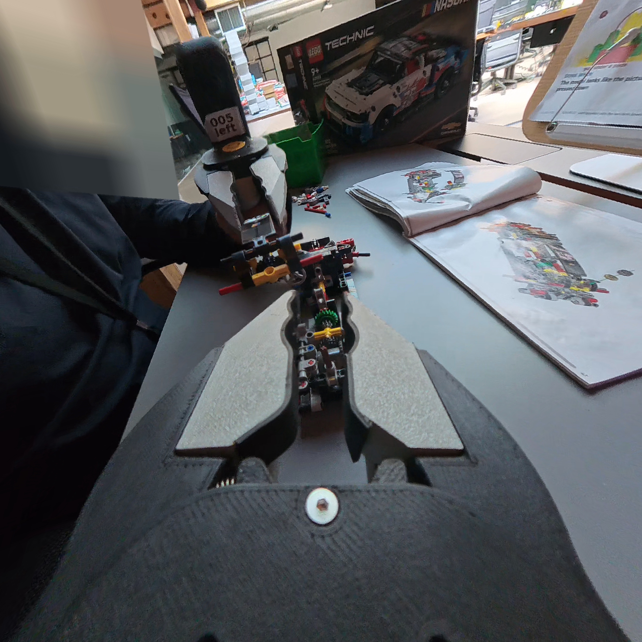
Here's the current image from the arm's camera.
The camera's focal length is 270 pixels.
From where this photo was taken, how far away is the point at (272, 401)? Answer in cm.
Around 7.5 cm.
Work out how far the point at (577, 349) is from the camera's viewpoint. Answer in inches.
Looks like 7.7 in.
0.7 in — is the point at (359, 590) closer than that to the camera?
No.
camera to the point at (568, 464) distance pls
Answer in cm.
Depth: 15.2 cm.
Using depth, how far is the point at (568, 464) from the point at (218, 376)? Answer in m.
It comes to 0.196 m.
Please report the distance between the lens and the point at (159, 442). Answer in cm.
Maybe 6.4 cm.
